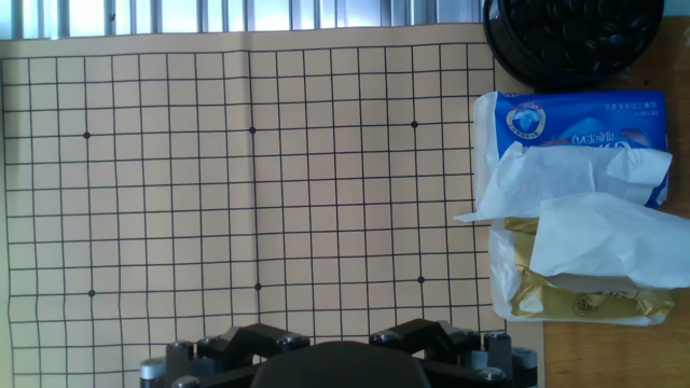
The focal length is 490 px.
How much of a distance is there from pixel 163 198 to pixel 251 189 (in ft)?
0.248

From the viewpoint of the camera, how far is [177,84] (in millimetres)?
420

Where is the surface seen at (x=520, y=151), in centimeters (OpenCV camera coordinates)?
(13.0, -2.9, 36.9)

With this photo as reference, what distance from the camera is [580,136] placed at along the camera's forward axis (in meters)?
0.380

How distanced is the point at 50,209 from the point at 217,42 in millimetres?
201

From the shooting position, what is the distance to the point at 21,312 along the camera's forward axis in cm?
41.6

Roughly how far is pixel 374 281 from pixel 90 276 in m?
0.243

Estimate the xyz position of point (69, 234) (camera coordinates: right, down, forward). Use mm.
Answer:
(-237, 38, 417)

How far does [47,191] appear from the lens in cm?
41.7

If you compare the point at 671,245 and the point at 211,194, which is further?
the point at 211,194

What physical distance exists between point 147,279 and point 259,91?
0.616 ft

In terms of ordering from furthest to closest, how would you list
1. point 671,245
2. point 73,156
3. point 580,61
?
point 73,156 > point 580,61 > point 671,245

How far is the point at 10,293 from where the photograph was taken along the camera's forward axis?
1.365 feet

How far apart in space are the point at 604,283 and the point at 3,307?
490 mm

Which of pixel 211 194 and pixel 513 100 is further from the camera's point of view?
pixel 211 194

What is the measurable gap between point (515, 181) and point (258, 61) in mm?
235

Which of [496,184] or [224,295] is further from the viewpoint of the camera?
[224,295]

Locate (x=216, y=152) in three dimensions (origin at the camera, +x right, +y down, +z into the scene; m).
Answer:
(-0.114, -0.032, 0.420)

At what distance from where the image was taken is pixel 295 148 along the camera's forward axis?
42.1 cm

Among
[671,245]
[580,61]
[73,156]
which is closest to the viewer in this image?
[671,245]

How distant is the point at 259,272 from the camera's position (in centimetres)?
41.9

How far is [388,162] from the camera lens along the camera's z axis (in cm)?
42.2

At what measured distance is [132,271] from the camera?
0.418 meters
